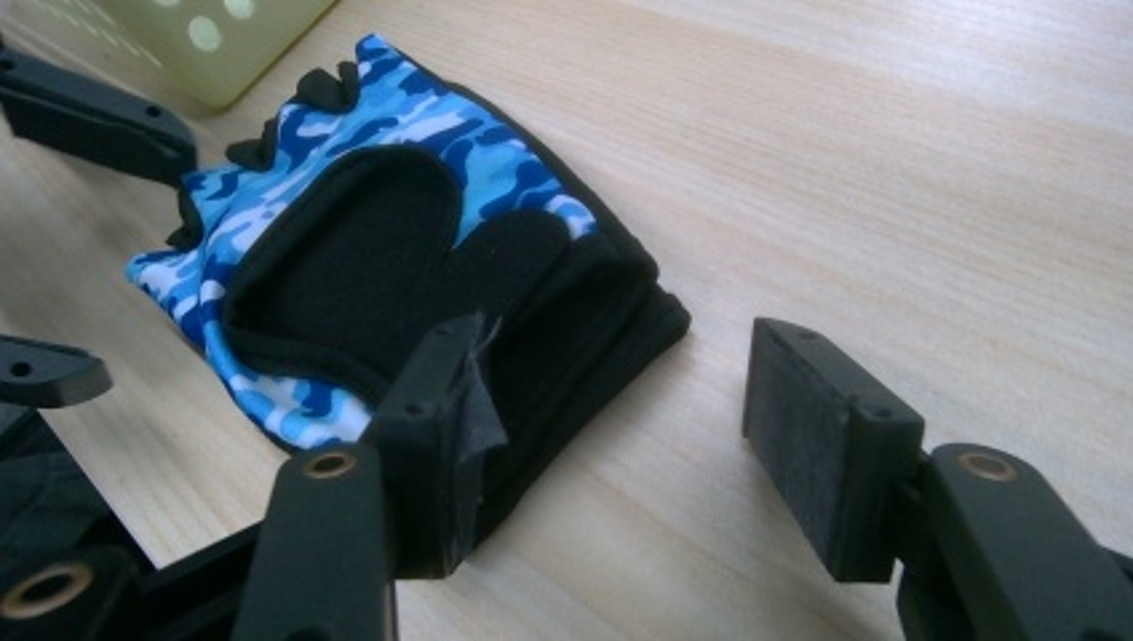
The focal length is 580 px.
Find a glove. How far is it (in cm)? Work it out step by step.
Pixel: (394, 220)
Opposite edges: (264, 428), (541, 147)
Size in the image = sqrt((541 - 264)^2 + (428 - 147)^2) = 395 px
Actual size: about 7.0 cm
Depth = focal length * actual size / size in the image = 580 * 7.0 / 395 = 10.3 cm
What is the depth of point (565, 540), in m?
0.114
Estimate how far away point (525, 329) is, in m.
0.096
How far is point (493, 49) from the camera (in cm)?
17.9
